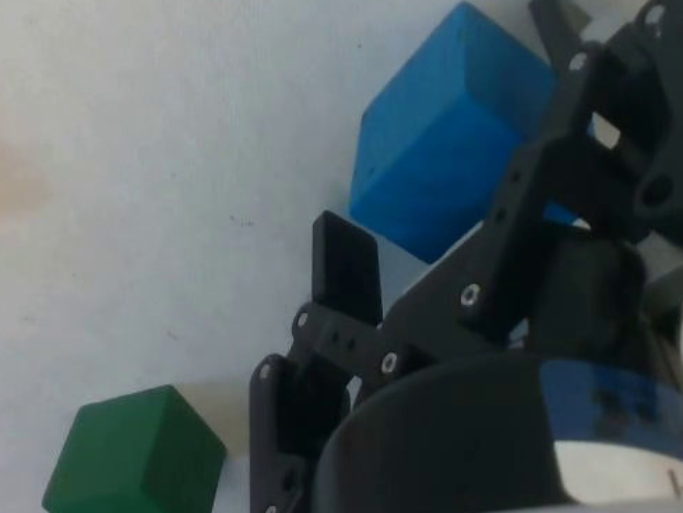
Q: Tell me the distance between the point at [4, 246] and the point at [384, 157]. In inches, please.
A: Close to 6.7 in.
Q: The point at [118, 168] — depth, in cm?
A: Estimated at 28.9 cm.
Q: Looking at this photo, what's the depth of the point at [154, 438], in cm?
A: Approximately 34.8 cm.
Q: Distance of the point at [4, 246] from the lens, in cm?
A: The depth is 32.0 cm.
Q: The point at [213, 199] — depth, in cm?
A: Roughly 29.4 cm.
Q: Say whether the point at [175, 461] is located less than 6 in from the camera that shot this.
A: No
